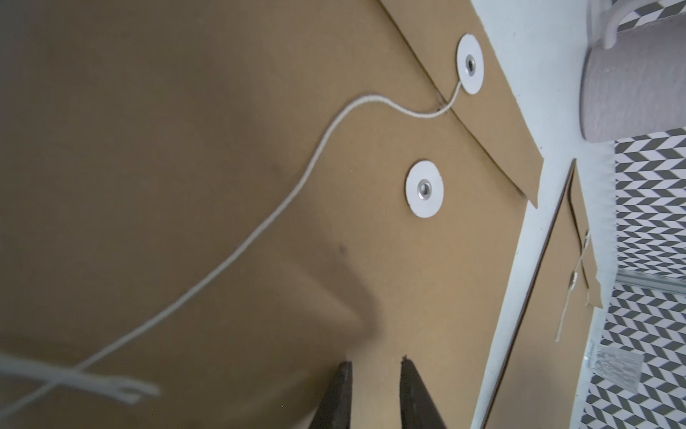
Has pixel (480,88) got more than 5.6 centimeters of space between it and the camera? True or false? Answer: true
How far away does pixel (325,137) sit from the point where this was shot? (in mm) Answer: 78 millimeters
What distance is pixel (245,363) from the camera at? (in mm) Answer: 68 millimeters
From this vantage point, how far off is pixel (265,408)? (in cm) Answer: 7.4 centimeters
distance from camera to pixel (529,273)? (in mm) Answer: 219 millimeters
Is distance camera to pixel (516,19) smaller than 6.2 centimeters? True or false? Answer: false
